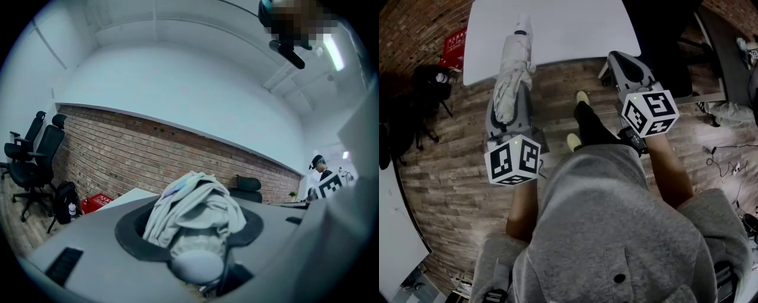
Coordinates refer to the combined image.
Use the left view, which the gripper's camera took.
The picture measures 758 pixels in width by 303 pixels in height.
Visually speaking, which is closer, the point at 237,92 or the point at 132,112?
the point at 132,112

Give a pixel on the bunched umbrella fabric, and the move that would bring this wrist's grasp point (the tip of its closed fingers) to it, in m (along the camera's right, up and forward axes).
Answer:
(193, 204), offset (-0.004, 0.007, -0.039)

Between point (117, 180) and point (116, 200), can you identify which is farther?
point (117, 180)

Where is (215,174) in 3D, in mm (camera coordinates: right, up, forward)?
(277, -244, 910)

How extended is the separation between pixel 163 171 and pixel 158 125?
0.474 metres

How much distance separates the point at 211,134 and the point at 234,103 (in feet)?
1.784

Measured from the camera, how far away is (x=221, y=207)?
0.072 m

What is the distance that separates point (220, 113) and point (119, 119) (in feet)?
3.647

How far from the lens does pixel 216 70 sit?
1.003 metres

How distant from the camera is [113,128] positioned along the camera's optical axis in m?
0.811

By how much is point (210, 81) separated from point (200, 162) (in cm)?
99.2

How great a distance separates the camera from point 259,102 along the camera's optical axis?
41.34 inches

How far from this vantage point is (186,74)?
90.3cm

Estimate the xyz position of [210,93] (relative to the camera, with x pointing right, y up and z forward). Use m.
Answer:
(0.246, 0.667, 0.905)

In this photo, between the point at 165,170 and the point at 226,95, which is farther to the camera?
the point at 226,95

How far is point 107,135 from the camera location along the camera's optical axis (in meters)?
0.786

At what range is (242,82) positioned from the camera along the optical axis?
3.433 ft
